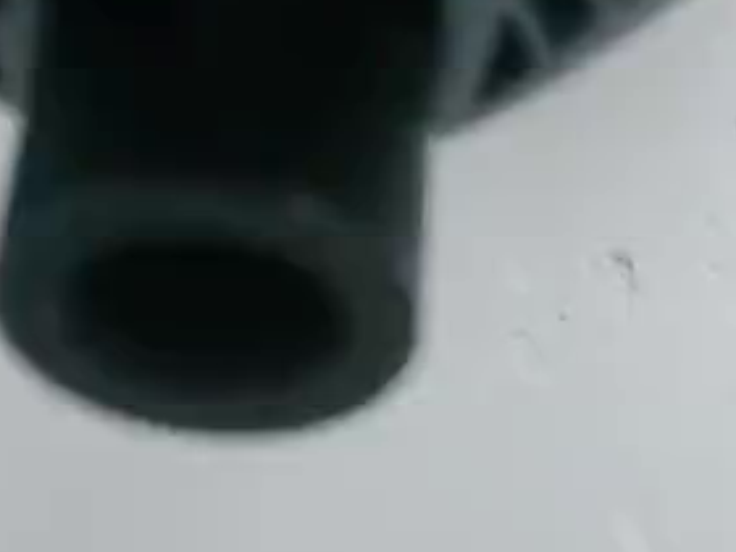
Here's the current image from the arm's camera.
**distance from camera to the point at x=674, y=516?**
10.2 inches

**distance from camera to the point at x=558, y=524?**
10.3 inches

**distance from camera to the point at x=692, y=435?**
10.1 inches

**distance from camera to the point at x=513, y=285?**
10.3 inches

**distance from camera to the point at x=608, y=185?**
10.2 inches

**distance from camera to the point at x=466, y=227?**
10.3 inches

